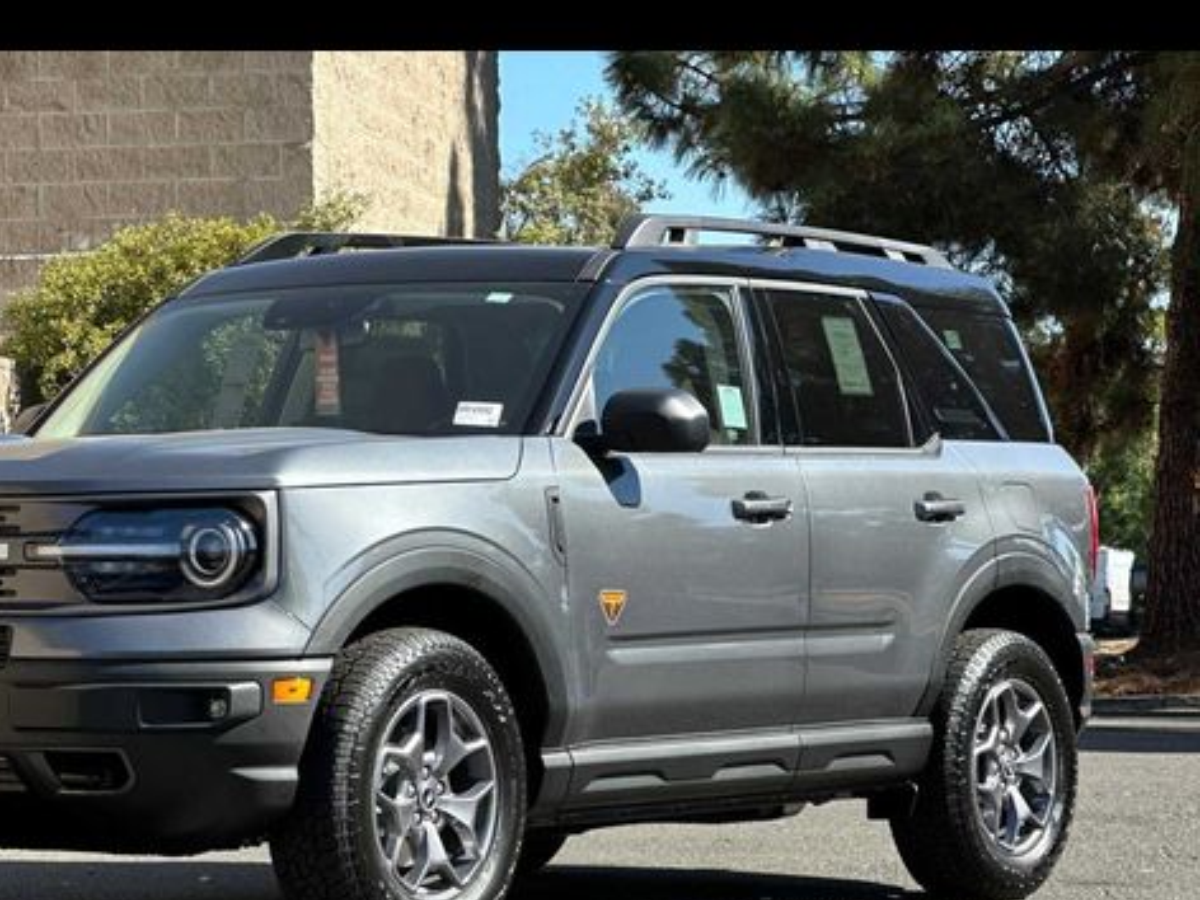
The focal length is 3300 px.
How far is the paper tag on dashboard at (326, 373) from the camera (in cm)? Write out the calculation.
Endpoints: (326, 331), (326, 416)
Real size: about 25.8 cm
Apparent size = 416 - 331 = 85 px
Distance from the camera = focal length * real size / apparent size = 3300 * 25.8 / 85 = 1001.6 cm
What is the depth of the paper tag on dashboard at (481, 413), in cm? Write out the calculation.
Endpoints: (454, 412), (502, 416)
Real size: about 14.2 cm
Apparent size = sqrt((502 - 454)^2 + (416 - 412)^2) = 48 px
Distance from the camera = focal length * real size / apparent size = 3300 * 14.2 / 48 = 976.2 cm
